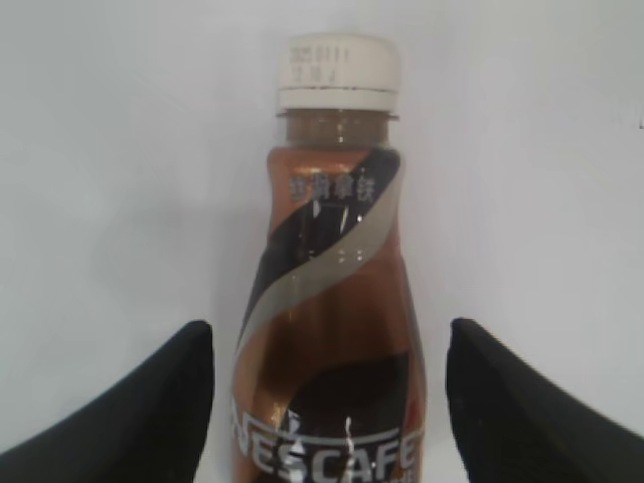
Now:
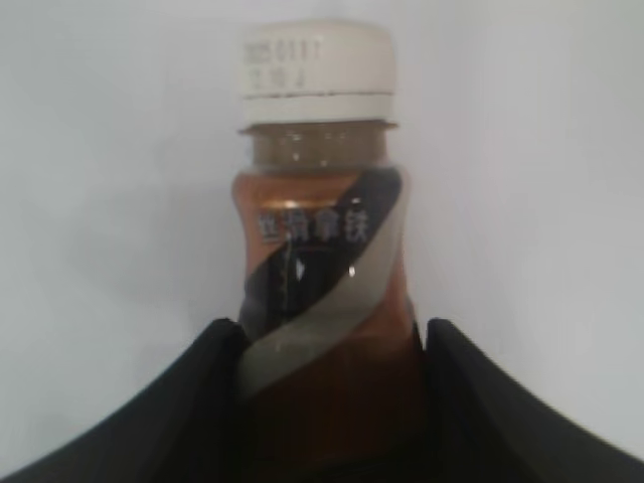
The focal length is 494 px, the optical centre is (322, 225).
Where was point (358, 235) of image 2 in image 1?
[366, 197]
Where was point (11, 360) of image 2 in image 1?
[71, 313]
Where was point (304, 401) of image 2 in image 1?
[325, 324]
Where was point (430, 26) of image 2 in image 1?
[419, 38]
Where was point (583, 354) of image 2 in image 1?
[547, 313]
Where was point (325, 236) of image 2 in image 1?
[342, 196]
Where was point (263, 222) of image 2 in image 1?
[293, 184]
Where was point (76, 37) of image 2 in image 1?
[135, 44]
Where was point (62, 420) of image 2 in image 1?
[112, 364]
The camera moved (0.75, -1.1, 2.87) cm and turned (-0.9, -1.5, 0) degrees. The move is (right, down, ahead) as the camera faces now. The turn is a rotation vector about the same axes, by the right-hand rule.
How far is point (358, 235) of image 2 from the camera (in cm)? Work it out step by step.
Match in image 1: (366, 197)
Lens distortion: small
Without the rotation = (366, 197) rotated by (0.9, 1.5, 0) degrees = (379, 189)
Shift in y = 189 - 235 = -46 px
Pixels from centre = 189 - 225 = -36 px
Depth = (focal length * move down - pixels from centre * move ahead) / shift = (494 * (-1.1) - (-36) * 2.87) / (-46) = (-543.4 - (-103.32)) / (-46) = -440.08 / (-46) = 9.6 cm
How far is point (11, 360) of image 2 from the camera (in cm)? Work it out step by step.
Match in image 1: (71, 313)
Lens distortion: small
Without the rotation = (71, 313) rotated by (0.9, 1.5, 0) degrees = (88, 304)
Shift in x = 88 - 11 = 77 px
Pixels from centre = 88 - 322 = -234 px
Depth = (focal length * move right - pixels from centre * move ahead) / shift = (494 * 0.75 - (-234) * 2.87) / 77 = (370.5 - (-671.58)) / 77 = 1042.08 / 77 = 13.5 cm
